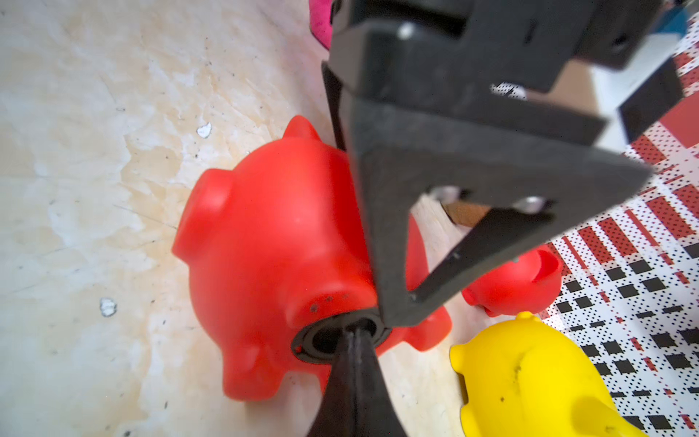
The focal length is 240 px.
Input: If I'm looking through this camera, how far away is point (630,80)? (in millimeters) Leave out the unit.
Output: 90
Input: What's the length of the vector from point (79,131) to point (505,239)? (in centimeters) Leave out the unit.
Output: 21.0
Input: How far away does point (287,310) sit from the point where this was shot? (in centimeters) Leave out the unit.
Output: 7.6
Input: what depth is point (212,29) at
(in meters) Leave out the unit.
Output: 0.253
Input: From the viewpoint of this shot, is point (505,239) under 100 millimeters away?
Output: yes
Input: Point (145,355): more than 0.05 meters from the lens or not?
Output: yes
